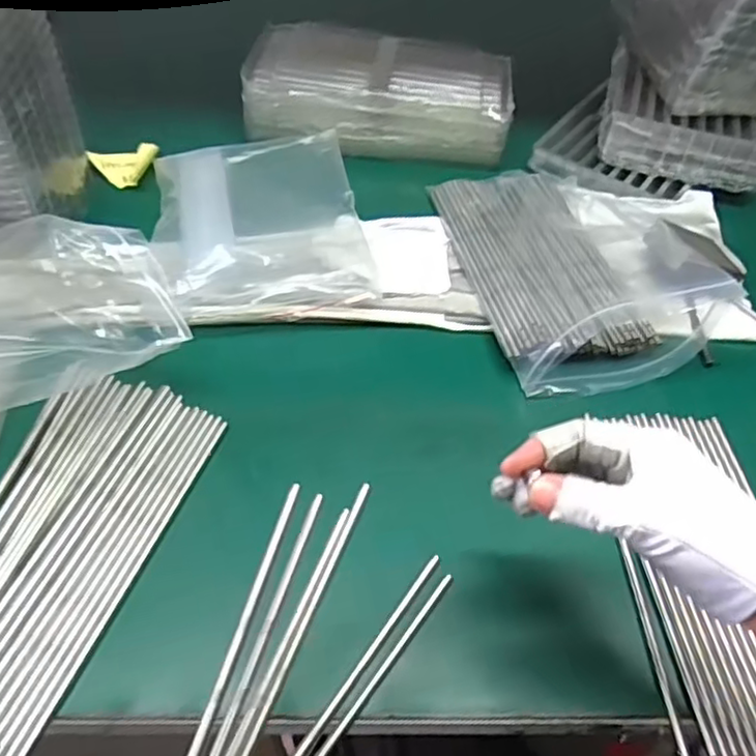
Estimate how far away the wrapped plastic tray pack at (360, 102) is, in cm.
75.7
